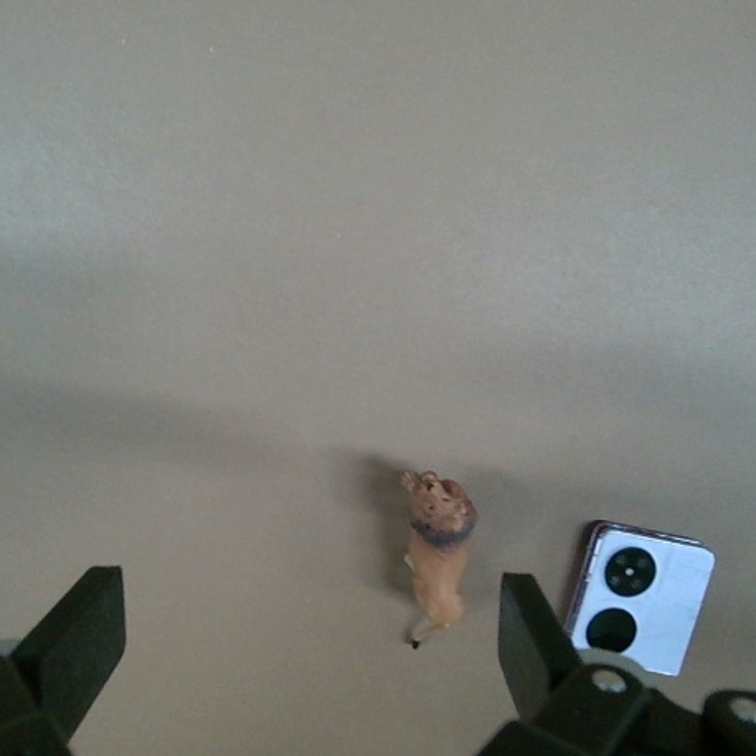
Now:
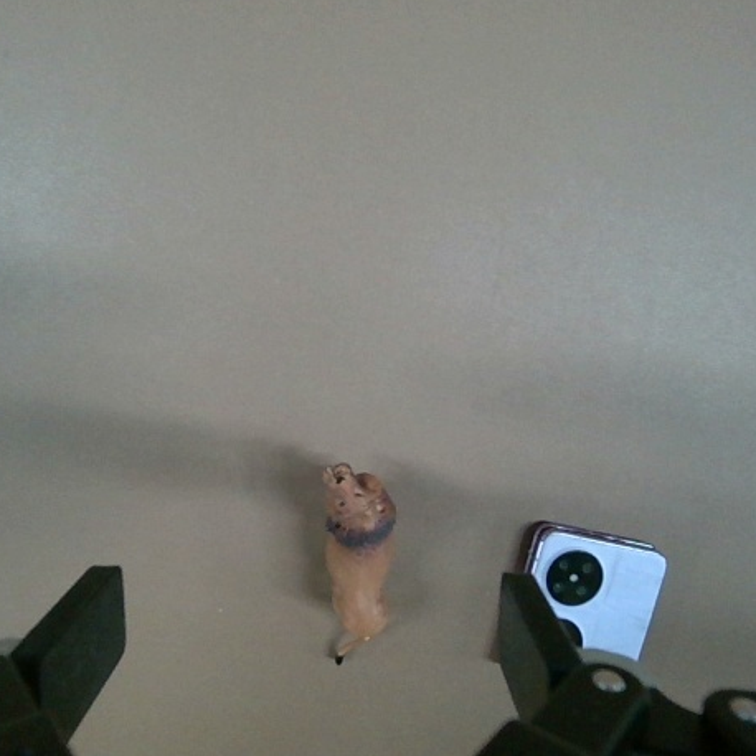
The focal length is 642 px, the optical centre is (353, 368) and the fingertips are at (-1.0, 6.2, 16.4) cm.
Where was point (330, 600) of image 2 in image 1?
[411, 591]
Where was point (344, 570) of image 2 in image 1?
[428, 565]
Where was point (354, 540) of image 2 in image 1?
[442, 540]
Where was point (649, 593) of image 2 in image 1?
[698, 586]
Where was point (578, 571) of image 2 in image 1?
[633, 566]
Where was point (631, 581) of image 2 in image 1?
[682, 575]
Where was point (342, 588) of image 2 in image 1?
[426, 581]
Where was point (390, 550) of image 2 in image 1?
[468, 547]
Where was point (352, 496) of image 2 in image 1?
[441, 500]
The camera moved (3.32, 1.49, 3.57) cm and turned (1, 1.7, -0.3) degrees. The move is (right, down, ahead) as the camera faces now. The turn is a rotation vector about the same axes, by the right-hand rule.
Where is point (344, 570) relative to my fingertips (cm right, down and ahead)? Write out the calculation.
Match in image 1: (428, 565)
Lens distortion: small
Without the rotation = (428, 565) rotated by (-1, -1.7, 0.3) degrees = (408, 577)
Shift in x = 408 - 344 = 64 px
Pixels from centre = 408 - 353 = 55 px
Depth = (focal length * move right - pixels from centre * move ahead) / shift = (642 * 3.32 - 55 * 3.57) / 64 = (2131.44 - 196.35) / 64 = 1935.09 / 64 = 30.2 cm
Right of the camera = (x - centre x) * depth / focal length = (344 - 353) * 30.2 / 642 = -0.4 cm
Down from the camera = (y - centre y) * depth / focal length = (570 - 368) * 30.2 / 642 = 9.5 cm
From the fingertips = (right, down, depth) - fingertips = (-0.4, 9.5, 30.2) - (-1.0, 6.2, 16.4) = (0.6, 3.3, 13.8) cm
Between the fingers? no
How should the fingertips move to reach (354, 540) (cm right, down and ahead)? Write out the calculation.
Match in image 1: (442, 540)
Lens distortion: small
Without the rotation = (442, 540) rotated by (-1, -1.7, 0.3) degrees = (422, 552)
Shift in x = 422 - 354 = 68 px
Pixels from centre = 422 - 353 = 69 px
Depth = (focal length * move right - pixels from centre * move ahead) / shift = (642 * 3.32 - 69 * 3.57) / 68 = (2131.44 - 246.33) / 68 = 1885.11 / 68 = 27.7 cm
Right of the camera = (x - centre x) * depth / focal length = (354 - 353) * 27.7 / 642 = 0.0 cm
Down from the camera = (y - centre y) * depth / focal length = (540 - 368) * 27.7 / 642 = 7.4 cm
From the fingertips = (right, down, depth) - fingertips = (0.0, 7.4, 27.7) - (-1.0, 6.2, 16.4) = (1.0, 1.2, 11.3) cm
Between the fingers? no
